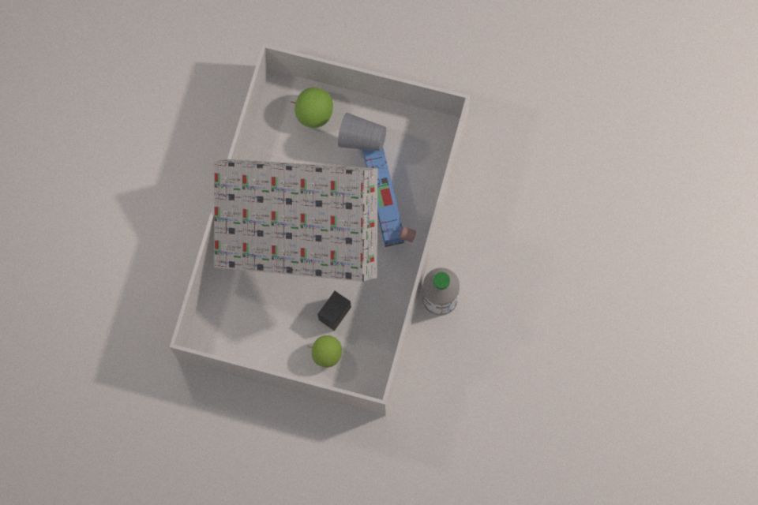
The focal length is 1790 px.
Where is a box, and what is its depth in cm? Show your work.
Pixel: (296, 218)
Endpoints: (292, 274), (299, 163)
Span in pixels = sqrt((299 - 292)**2 + (274 - 163)**2) = 111 px
Physical span ~ 19.8 cm
Depth = focal length * physical span / span in pixels = 1790 * 19.8 / 111 = 319.3 cm
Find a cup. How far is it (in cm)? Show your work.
Pixel: (361, 133)
Endpoints: (339, 129), (384, 138)
Span in pixels = sqrt((384 - 339)**2 + (138 - 129)**2) = 46 px
Physical span ~ 8.5 cm
Depth = focal length * physical span / span in pixels = 1790 * 8.5 / 46 = 330.8 cm
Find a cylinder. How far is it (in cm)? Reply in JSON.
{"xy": [407, 234], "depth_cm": 329.5}
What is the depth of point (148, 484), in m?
3.256
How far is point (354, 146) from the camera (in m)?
3.326
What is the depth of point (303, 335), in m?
3.319
